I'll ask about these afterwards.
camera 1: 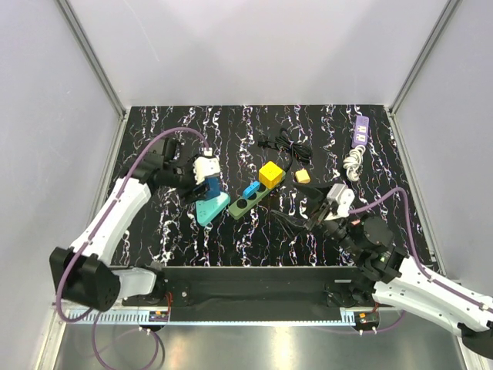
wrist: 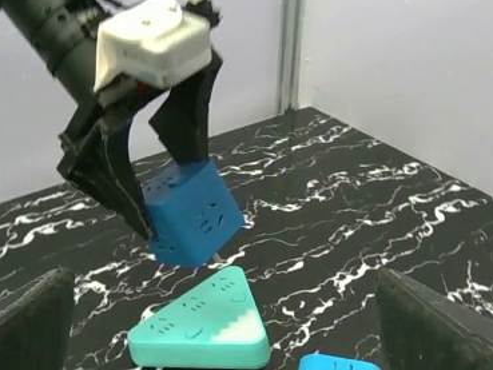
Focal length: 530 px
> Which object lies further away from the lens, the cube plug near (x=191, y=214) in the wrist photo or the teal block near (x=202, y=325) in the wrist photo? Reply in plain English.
The teal block is more distant.
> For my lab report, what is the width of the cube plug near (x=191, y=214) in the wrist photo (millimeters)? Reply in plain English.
Close to 65 mm.
